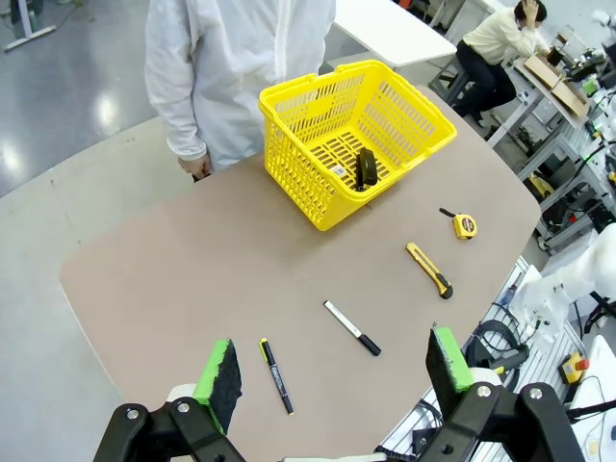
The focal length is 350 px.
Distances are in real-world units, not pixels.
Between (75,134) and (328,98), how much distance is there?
1704 millimetres

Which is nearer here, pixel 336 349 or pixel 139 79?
pixel 336 349

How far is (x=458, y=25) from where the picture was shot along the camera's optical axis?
3136 millimetres

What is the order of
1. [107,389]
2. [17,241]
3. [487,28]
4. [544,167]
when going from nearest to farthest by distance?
[107,389], [17,241], [487,28], [544,167]

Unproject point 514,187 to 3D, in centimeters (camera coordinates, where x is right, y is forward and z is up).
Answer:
(65.7, 96.1, 14.9)

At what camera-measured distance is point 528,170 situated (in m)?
2.06

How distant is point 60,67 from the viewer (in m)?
1.84

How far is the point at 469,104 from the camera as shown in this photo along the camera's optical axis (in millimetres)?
2492

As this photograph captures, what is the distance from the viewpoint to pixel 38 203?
1410 mm

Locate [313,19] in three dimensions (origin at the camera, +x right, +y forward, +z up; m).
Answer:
(0.015, 0.668, 0.472)

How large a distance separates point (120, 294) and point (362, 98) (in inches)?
25.77

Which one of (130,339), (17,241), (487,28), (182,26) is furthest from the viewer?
(487,28)

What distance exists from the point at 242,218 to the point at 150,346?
0.29 meters

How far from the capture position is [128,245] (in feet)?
1.86

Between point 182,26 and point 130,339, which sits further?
point 182,26

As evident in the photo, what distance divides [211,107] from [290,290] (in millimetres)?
450

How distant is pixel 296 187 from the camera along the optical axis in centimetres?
63.2

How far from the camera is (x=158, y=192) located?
1639 millimetres

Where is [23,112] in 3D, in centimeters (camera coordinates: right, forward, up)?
(-181.2, 160.0, 78.3)

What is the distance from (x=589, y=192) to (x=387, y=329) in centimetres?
241.3

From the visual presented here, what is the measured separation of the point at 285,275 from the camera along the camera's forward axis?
0.62m

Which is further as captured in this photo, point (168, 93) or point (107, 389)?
point (107, 389)

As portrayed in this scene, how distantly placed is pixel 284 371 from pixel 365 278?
0.24m
